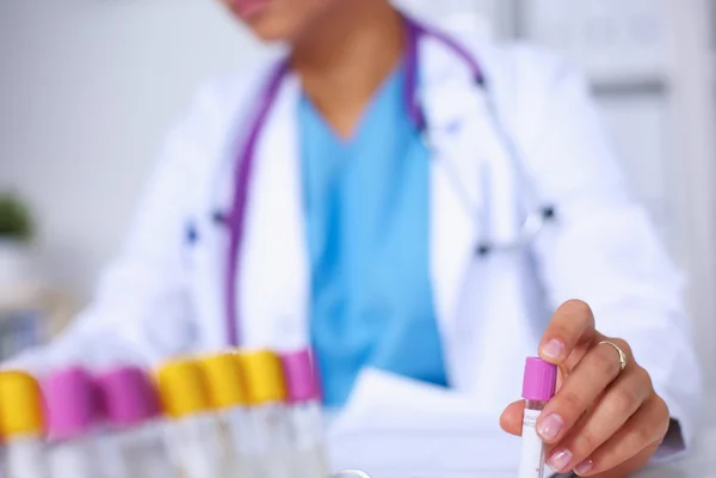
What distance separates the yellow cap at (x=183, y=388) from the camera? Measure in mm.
366

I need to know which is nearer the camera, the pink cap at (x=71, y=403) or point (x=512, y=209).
pink cap at (x=71, y=403)

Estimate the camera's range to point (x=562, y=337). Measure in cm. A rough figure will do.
35

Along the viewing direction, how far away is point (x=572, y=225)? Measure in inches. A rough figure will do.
20

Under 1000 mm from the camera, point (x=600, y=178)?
Yes

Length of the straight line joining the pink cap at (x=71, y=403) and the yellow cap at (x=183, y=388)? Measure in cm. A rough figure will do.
3

